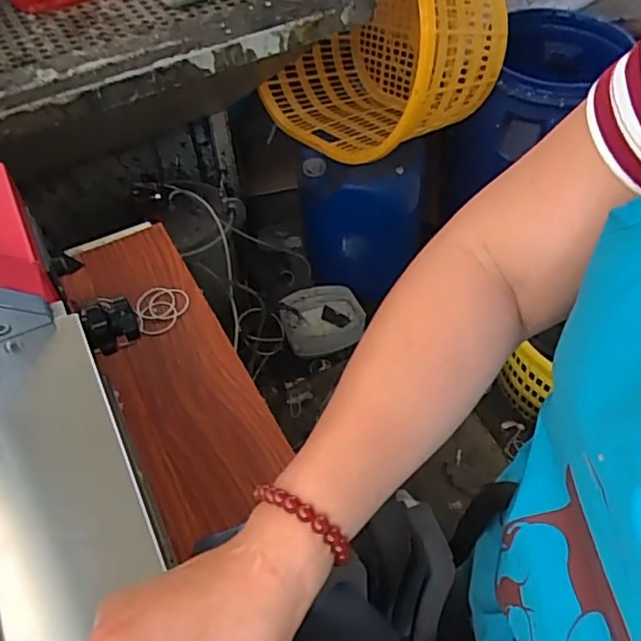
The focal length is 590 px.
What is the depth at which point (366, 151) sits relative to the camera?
4.055 ft

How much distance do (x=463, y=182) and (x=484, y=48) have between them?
30.0cm

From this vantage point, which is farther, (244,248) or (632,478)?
(244,248)

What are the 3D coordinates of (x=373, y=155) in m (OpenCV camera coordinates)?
(0.105, -0.329, 1.179)

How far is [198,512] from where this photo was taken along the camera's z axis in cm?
55.0

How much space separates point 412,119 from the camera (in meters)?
1.131

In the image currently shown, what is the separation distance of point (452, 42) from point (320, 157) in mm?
375

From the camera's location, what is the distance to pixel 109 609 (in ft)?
0.826

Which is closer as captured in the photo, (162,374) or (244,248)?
(162,374)

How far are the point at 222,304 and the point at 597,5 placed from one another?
1209 mm

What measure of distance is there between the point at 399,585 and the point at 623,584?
0.274m

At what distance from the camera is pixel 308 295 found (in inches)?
58.52

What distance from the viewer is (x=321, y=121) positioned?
1447 mm

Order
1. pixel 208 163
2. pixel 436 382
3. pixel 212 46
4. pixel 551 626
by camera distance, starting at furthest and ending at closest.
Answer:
pixel 208 163 → pixel 212 46 → pixel 436 382 → pixel 551 626

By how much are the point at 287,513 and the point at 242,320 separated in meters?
1.173

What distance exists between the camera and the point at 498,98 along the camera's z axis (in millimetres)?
1214

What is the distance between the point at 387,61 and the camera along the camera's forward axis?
142.3 centimetres

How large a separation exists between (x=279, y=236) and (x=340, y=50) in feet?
1.749

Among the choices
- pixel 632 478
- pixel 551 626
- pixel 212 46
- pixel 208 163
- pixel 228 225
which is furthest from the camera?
pixel 208 163

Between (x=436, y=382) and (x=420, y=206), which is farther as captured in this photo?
(x=420, y=206)

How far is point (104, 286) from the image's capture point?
713 mm

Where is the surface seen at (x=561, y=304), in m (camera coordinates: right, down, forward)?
(0.136, -0.009, 0.333)

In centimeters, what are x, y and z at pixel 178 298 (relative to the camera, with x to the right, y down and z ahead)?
(-16.8, -2.6, 70.1)
